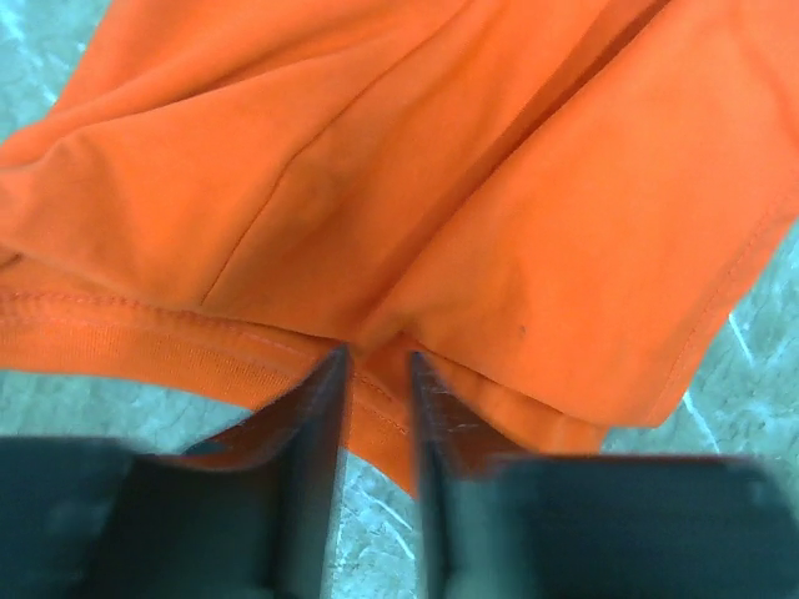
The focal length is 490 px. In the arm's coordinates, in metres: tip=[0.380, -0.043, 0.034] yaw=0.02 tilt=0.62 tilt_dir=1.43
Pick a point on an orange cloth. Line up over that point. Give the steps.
Orange cloth: pixel (537, 192)
Where the gripper would land: (375, 345)
Error right in the image: about 0.050 m
Error up in the image: about 0.050 m
Image right, in the arm's axes = (cos(yaw), sin(yaw)) = (cos(0.02), sin(0.02)) = (1.000, 0.020)
Image up, in the arm's axes = (-sin(yaw), cos(yaw)) = (-0.020, 1.000)
Move = error right * image right + error up * image up = 0.050 * (1.000, 0.020) + 0.050 * (-0.020, 1.000) = (0.049, 0.051) m
Goal = tip + move = (0.380, -0.043) + (0.049, 0.051) = (0.429, 0.008) m
Distance to move = sqrt(0.049^2 + 0.051^2) = 0.071 m
Lined up before the move (within 0.02 m)? 0.071 >= 0.02, so no
